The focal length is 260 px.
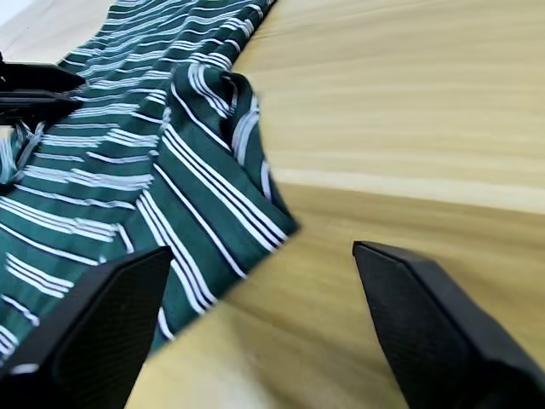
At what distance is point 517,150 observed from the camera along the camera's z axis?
0.327ft

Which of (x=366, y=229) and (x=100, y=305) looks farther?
(x=366, y=229)

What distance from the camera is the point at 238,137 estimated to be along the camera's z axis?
15.6 cm

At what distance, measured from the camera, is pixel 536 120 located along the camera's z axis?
101mm

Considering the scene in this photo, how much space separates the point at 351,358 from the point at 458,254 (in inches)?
2.17

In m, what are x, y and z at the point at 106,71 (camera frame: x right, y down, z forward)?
(-0.177, -0.158, 0.274)

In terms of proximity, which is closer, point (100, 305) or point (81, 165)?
point (100, 305)

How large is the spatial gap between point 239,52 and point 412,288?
210 millimetres

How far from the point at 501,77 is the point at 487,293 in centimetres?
9.6

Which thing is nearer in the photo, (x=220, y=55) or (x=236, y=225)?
(x=236, y=225)

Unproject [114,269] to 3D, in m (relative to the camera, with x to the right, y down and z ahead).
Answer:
(-0.042, 0.013, 0.069)

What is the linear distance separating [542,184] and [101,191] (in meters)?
0.23

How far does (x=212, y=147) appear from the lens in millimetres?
156

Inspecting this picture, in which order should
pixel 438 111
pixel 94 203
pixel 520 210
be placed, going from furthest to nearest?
pixel 94 203 > pixel 438 111 > pixel 520 210

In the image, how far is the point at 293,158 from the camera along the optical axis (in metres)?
0.14

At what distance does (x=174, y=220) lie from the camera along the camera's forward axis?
0.487ft

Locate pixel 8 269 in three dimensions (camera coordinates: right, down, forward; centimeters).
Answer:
(-19.4, 3.7, 18.7)

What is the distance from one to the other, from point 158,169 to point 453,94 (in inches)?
6.48

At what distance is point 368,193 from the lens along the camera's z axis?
0.12 m

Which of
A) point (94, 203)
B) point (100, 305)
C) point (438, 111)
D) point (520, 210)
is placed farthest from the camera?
point (94, 203)

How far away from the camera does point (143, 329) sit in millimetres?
80

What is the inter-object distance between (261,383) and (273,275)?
0.141 feet

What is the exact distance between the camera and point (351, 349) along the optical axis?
0.317 ft
